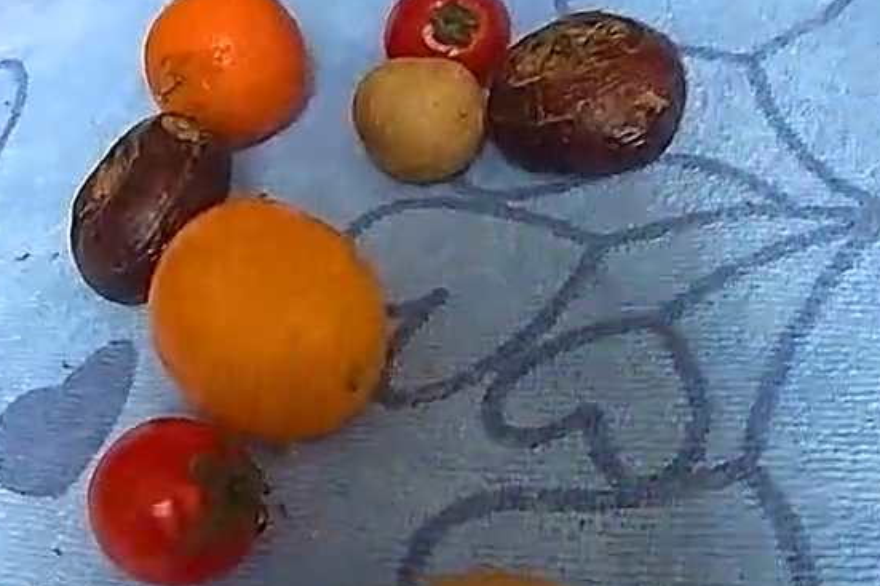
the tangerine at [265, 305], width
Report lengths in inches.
Around 1.4 in, I'd say.

